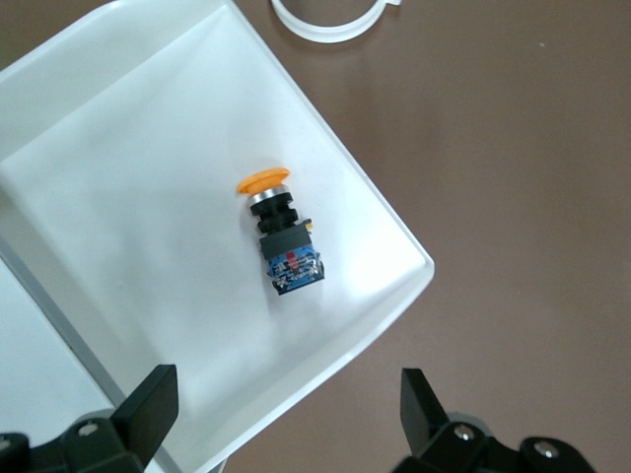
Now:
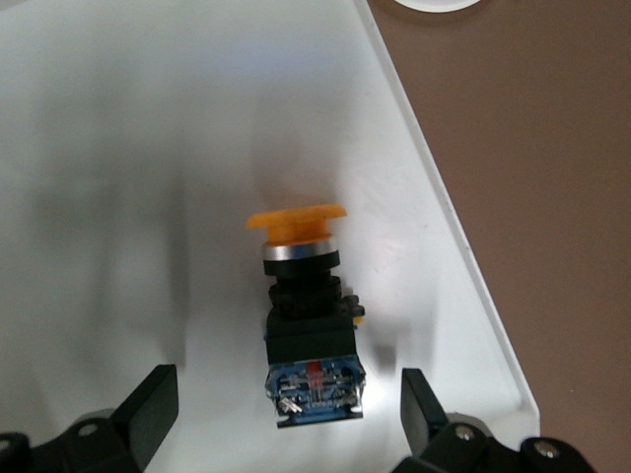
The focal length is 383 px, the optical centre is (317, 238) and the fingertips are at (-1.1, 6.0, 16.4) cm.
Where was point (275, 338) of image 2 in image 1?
[265, 245]
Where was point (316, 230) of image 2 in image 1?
[274, 182]
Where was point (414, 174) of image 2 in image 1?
[326, 145]
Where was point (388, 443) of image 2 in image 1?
[345, 292]
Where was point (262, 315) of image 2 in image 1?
[258, 246]
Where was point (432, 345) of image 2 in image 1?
[360, 238]
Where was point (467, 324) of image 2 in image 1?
[378, 221]
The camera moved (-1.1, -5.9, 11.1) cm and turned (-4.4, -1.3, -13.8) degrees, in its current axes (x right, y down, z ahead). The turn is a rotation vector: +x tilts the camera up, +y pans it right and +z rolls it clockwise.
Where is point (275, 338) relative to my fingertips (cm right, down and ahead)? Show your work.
Match in image 1: (265, 245)
Lens distortion: small
Corrected for the turn = (265, 245) rotated by (4.4, 1.3, 13.8) degrees = (277, 204)
Disparity in y = 204 − 338 = -134 px
Pixels from centre = 204 − 238 = -34 px
Depth = (focal length × move down − pixels from centre × move ahead) / disparity = (383 × (-5.9) − (-34) × 11.1) / (-134) = (-2259.7 − (-377.4)) / (-134) = -1882.3 / (-134) = 14.0 cm
Right of the camera = (x − centre x) × depth / focal length = (275 − 317) × 14.0 / 383 = -1.5 cm
Down from the camera = (y − centre y) × depth / focal length = (338 − 238) × 14.0 / 383 = 3.7 cm
Offset = (right, down, depth) − fingertips = (-1.5, 3.7, 14.0) − (-1.1, 6.0, 16.4) = (-0.4, -2.3, -2.4) cm
Between the fingers? no
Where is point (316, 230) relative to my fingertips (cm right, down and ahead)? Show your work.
Match in image 1: (274, 182)
Lens distortion: small
Corrected for the turn = (274, 182) rotated by (4.4, 1.3, 13.8) degrees = (300, 144)
Disparity in y = 144 − 230 = -86 px
Pixels from centre = 144 − 238 = -94 px
Depth = (focal length × move down − pixels from centre × move ahead) / disparity = (383 × (-5.9) − (-94) × 11.1) / (-86) = (-2259.7 − (-1043.4)) / (-86) = -1216.3 / (-86) = 14.1 cm
Right of the camera = (x − centre x) × depth / focal length = (316 − 317) × 14.1 / 383 = 0.0 cm
Down from the camera = (y − centre y) × depth / focal length = (230 − 238) × 14.1 / 383 = -0.3 cm
Offset = (right, down, depth) − fingertips = (0.0, -0.3, 14.1) − (-1.1, 6.0, 16.4) = (1.1, -6.3, -2.3) cm
Between the fingers? no
